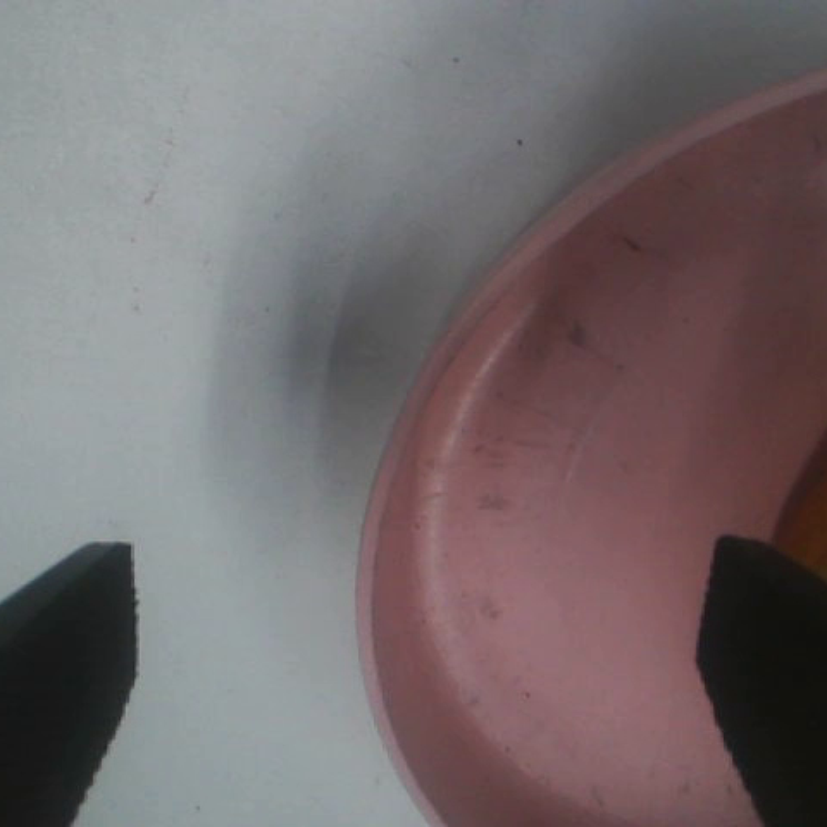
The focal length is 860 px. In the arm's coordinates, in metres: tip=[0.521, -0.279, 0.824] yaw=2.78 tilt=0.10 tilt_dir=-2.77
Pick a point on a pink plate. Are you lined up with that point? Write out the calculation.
Pink plate: pixel (629, 404)
Spot straight below the gripper: (401, 487)
Offset right in the picture ≈ 0.042 m
Offset up in the picture ≈ 0.014 m
Picture right, in the arm's axes = (cos(yaw), sin(yaw)) = (cos(2.78), sin(2.78)) = (-0.935, 0.354)
Picture up, in the arm's axes = (-sin(yaw), cos(yaw)) = (-0.354, -0.935)
Move = offset right × picture right + offset up × picture up = 0.042 × (-0.935, 0.354) + 0.014 × (-0.354, -0.935) = (-0.044, 0.002) m
Target = tip + move = (0.521, -0.279) + (-0.044, 0.002) = (0.477, -0.277) m
Length of the move = √((-0.044)² + 0.002²) = 0.044 m
Lined up (within 0.02 m)? 0.044 ≥ 0.02, so no
